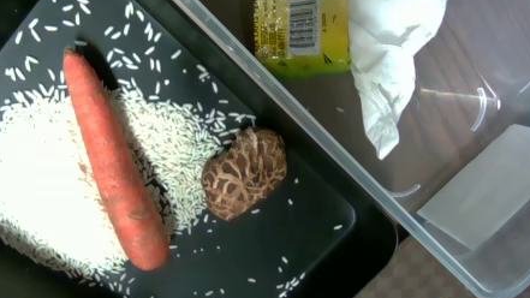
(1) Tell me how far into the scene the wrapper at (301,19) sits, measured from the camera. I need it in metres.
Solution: 0.209m
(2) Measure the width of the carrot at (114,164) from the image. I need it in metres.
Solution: 0.023m
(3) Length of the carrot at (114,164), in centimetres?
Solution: 13.2cm
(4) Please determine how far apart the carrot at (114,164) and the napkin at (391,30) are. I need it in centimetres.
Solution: 17.7cm
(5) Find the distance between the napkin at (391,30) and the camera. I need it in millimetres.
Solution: 226mm
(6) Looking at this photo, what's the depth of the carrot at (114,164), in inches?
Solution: 8.7in
